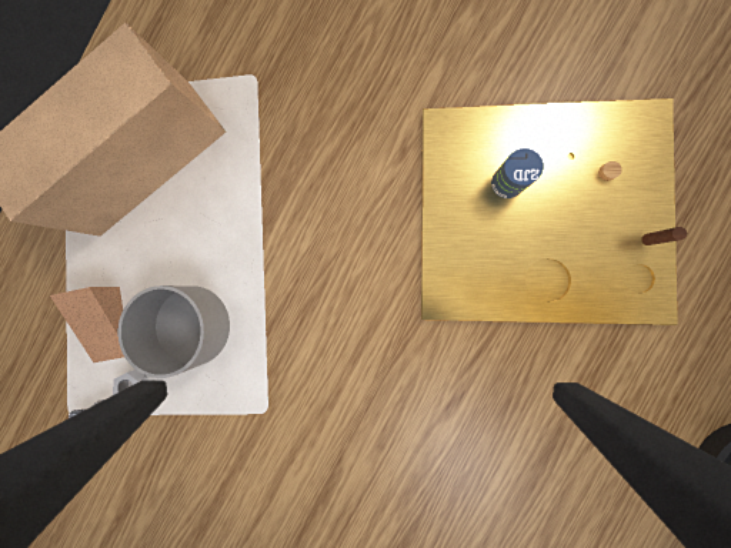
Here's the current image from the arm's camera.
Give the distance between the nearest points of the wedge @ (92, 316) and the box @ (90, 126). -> 5.6 centimetres
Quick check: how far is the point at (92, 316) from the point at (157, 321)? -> 5.7 centimetres
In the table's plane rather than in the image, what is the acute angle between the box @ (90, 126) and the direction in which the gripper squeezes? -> 38°
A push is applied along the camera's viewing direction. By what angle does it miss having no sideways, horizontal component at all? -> 6°
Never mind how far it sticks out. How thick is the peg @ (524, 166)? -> 2.9 centimetres
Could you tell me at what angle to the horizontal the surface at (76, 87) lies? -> 0°
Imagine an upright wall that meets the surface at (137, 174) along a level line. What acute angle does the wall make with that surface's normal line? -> 90°
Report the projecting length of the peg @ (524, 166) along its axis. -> 4.1 centimetres
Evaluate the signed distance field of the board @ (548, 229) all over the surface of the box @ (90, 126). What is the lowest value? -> 19.4 centimetres
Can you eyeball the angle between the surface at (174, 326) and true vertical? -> 90°
